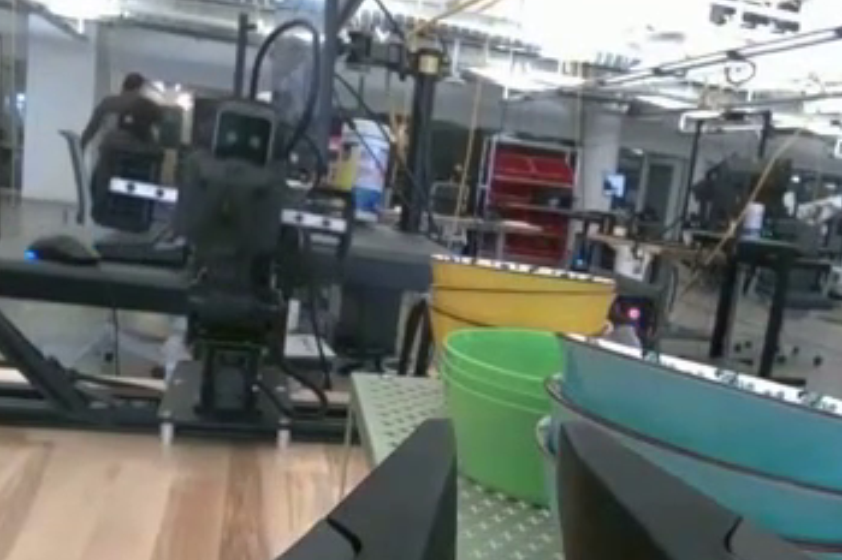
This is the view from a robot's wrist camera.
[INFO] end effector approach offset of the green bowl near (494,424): 20 cm
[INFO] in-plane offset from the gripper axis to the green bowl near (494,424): right: 2 cm; down: 10 cm
